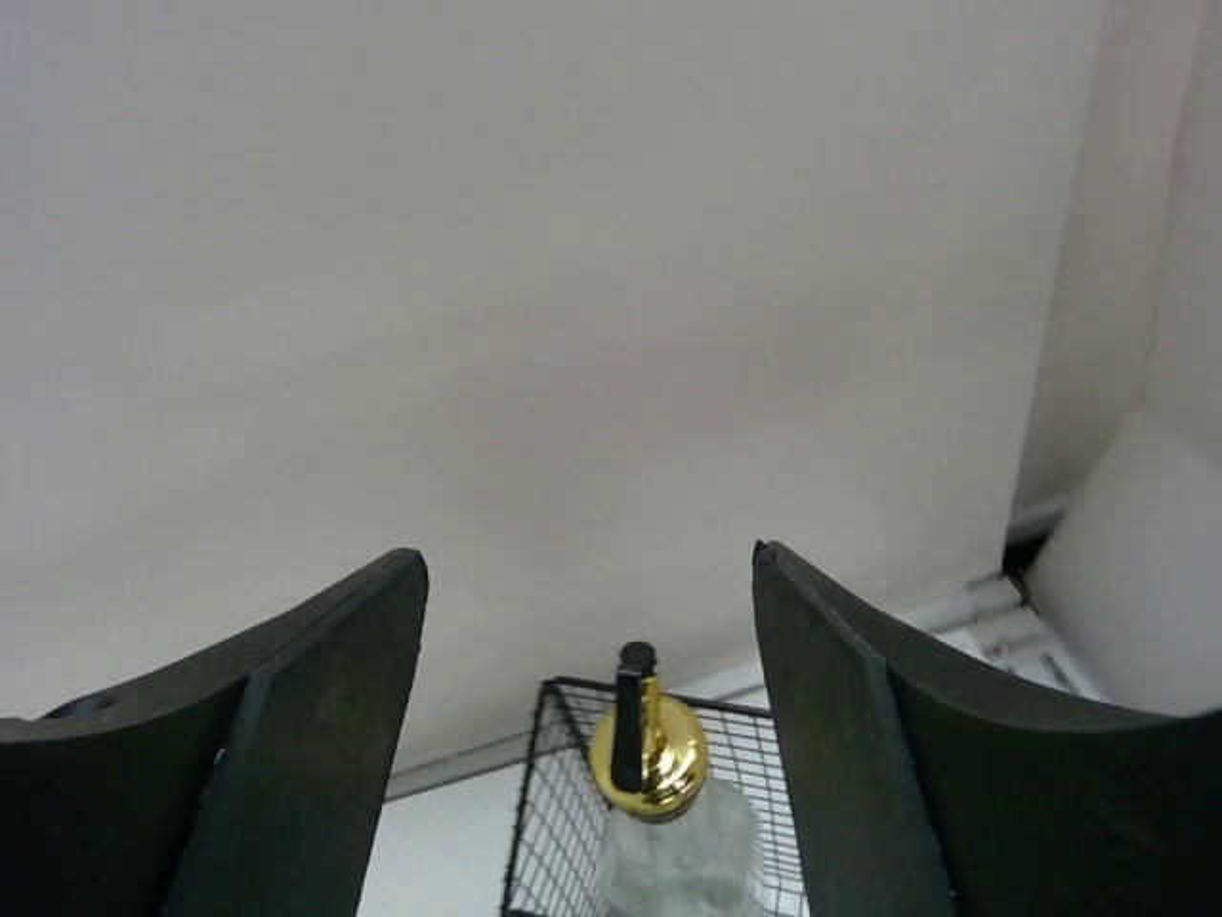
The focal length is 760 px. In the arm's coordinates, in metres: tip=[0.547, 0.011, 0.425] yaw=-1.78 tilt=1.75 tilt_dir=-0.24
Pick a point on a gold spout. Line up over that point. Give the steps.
Gold spout: pixel (650, 757)
Going straight down, the gripper lands at: (669, 798)
Error right in the image ~ -0.003 m
Error up in the image ~ 0.005 m
Image right, in the arm's axes = (cos(yaw), sin(yaw)) = (cos(-1.78), sin(-1.78)) = (-0.208, -0.978)
Image up, in the arm's axes = (-sin(yaw), cos(yaw)) = (0.978, -0.208)
Move = error right * image right + error up * image up = -0.003 * (-0.208, -0.978) + 0.005 * (0.978, -0.208) = (0.006, 0.002) m
Target = tip + move = (0.547, 0.011) + (0.006, 0.002) = (0.553, 0.013) m
Length of the move = sqrt(0.006**2 + 0.002**2) = 0.006 m
Lined up to begin with (within 0.02 m)? 0.006 < 0.02, so yes
